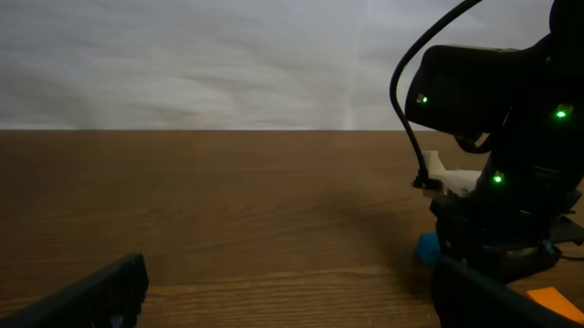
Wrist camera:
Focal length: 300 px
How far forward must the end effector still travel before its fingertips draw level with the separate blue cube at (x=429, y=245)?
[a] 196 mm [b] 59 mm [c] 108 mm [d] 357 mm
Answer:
a
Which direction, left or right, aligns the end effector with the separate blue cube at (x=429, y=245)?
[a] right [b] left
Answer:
a
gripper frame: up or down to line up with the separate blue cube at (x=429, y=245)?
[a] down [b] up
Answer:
a
